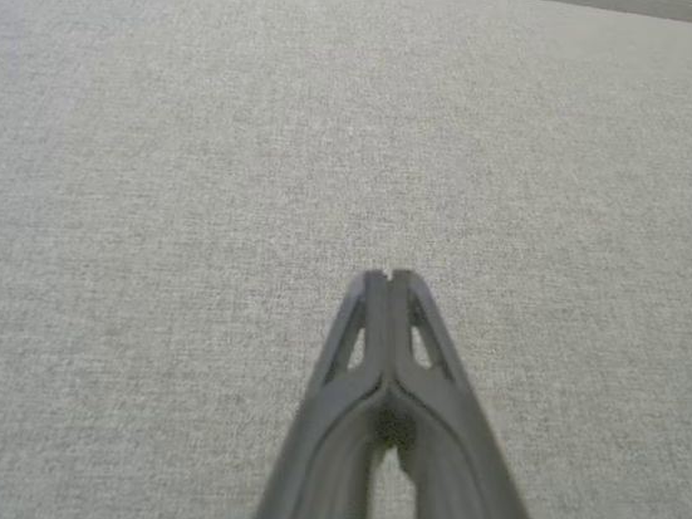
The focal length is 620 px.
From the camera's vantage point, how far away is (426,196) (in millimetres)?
236

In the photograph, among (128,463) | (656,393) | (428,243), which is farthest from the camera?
(428,243)

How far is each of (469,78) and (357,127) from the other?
0.077 meters

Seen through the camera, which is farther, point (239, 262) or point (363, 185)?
point (363, 185)

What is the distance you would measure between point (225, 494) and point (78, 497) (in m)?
0.036

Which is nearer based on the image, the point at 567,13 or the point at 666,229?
the point at 666,229

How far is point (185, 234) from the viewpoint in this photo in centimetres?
21.2

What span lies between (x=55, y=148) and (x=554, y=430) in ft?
0.662

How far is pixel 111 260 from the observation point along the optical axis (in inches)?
7.95

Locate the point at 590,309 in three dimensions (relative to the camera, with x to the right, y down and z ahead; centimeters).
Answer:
(8.5, 1.7, 20.8)

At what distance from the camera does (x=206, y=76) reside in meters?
0.279

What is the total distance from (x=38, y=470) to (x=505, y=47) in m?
0.297

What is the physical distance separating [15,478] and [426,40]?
0.896ft

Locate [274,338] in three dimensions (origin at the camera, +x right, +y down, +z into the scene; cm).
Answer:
(-2.1, 2.4, 18.9)

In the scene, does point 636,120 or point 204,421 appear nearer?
point 204,421

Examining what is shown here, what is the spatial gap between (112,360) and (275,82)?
15.2 cm

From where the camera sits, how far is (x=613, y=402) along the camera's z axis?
18.7 centimetres

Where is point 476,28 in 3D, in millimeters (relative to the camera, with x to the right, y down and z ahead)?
(77, -136, 352)

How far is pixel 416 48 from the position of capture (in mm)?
318

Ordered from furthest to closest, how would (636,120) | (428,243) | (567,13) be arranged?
(567,13), (636,120), (428,243)

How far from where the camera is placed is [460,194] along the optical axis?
0.239 m

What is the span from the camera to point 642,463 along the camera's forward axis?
0.580 feet

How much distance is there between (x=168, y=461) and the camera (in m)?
0.164
